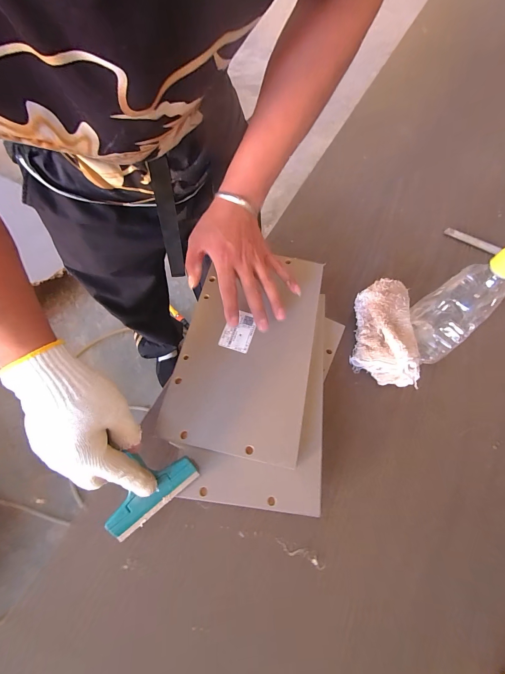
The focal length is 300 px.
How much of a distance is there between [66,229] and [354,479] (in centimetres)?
60.7

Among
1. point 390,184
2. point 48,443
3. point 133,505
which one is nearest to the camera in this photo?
point 48,443

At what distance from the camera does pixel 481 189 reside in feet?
2.112

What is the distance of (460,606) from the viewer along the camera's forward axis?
33.0cm

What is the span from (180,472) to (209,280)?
0.258 metres

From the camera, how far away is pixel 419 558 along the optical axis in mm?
347

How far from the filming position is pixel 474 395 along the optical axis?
441 mm

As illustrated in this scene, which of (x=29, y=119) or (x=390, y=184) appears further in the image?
(x=390, y=184)

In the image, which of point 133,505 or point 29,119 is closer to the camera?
point 29,119

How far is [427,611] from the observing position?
1.076 feet

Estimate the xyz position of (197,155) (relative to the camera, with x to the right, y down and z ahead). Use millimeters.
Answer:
(-89, -295, 480)

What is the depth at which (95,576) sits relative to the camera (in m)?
0.326

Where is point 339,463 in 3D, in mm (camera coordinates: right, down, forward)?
(115, 166, 389)

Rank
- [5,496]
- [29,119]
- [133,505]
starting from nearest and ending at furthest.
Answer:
[29,119] → [133,505] → [5,496]

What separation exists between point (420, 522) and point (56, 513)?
0.971 meters

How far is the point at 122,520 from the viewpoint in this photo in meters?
0.309

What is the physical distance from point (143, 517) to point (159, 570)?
0.073 metres

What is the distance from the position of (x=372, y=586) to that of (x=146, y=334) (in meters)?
0.682

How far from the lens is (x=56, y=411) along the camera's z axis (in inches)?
10.22

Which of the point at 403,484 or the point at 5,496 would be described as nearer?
the point at 403,484

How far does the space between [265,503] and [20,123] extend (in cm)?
42.5

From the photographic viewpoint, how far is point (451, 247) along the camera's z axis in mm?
555

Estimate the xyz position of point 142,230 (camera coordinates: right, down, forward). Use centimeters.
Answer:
(-20.3, -19.6, 54.4)
